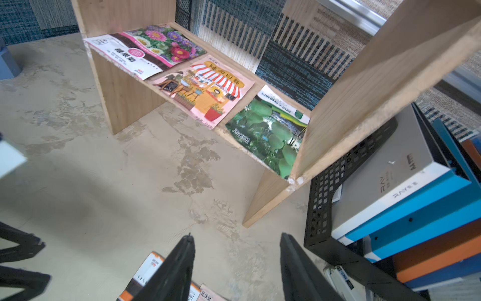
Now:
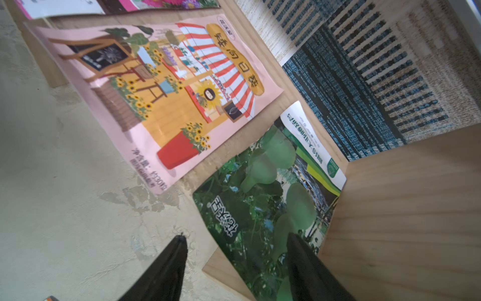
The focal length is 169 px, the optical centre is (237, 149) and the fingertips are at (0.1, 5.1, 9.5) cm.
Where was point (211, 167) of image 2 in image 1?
[228, 120]
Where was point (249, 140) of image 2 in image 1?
[243, 106]
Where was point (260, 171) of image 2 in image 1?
[253, 118]
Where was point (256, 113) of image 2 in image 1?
[242, 95]
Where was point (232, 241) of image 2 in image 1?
[248, 145]
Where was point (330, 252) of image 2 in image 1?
[304, 149]
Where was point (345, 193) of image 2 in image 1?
[310, 125]
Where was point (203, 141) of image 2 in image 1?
[221, 110]
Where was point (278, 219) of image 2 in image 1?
[269, 136]
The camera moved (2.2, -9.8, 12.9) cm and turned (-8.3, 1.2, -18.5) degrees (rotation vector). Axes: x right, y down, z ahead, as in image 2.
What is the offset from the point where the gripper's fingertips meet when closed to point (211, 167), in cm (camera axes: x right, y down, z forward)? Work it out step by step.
In image 1: (228, 120)
Lens distortion: small, but non-square pixels can throw off triangulation
Depth by eye ~ 13.2 cm
Right of the camera = (x - centre x) * depth / focal length = (211 - 237) * 13.2 / 169 = -2.0 cm
Down from the camera = (y - centre y) * depth / focal length = (167 - 149) * 13.2 / 169 = 1.4 cm
From the fingertips = (right, down, depth) - fingertips = (-2.0, 1.4, 13.2) - (0.1, 5.1, 9.5) = (-2.1, -3.7, 3.7) cm
Between the fingers? no
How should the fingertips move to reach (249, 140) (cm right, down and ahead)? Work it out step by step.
In image 1: (243, 106)
Lens distortion: small, but non-square pixels can throw off triangulation
Depth by eye ~ 16.2 cm
Right of the camera ~ 1.2 cm
Down from the camera ~ -0.7 cm
From the fingertips = (right, down, depth) - fingertips = (1.2, -0.7, 16.2) - (0.1, 5.1, 9.5) = (1.1, -5.8, 6.7) cm
Between the fingers? no
